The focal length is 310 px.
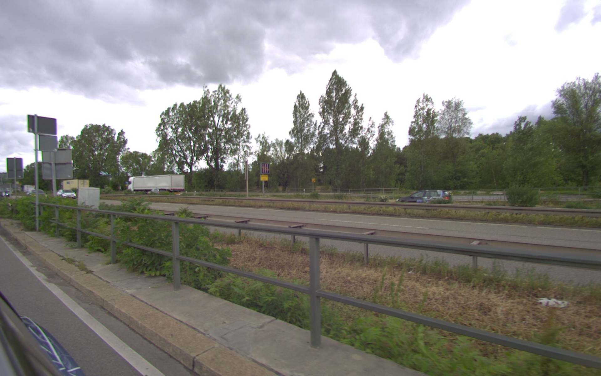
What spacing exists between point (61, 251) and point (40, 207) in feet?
15.6

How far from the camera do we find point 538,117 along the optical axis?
42024 mm

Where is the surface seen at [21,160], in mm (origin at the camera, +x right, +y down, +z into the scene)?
(-18133, -1723, 20663)

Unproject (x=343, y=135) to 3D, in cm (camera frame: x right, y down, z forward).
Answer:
(722, -760, 4756)

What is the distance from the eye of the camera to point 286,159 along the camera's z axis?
189 ft

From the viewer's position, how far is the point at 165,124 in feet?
240

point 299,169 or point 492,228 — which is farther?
point 299,169

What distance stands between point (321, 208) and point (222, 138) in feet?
155

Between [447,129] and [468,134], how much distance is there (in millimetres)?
4143

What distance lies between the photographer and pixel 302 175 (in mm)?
56631

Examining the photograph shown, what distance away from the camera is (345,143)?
48.6 metres

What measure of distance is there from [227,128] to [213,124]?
3.69m

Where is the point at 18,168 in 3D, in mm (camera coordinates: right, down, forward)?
(-18227, -1188, 20521)

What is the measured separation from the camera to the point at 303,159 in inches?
2342

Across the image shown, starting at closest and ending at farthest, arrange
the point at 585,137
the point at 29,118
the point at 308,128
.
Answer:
the point at 29,118, the point at 585,137, the point at 308,128

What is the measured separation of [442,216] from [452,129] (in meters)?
28.8

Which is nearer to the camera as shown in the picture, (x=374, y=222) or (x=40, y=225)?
(x=40, y=225)

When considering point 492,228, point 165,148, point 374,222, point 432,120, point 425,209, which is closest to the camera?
point 492,228

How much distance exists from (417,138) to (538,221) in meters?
35.5

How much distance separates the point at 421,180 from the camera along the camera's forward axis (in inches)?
1795

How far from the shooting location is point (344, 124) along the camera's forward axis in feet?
155

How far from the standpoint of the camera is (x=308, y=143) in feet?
187

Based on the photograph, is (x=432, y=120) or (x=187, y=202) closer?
(x=187, y=202)
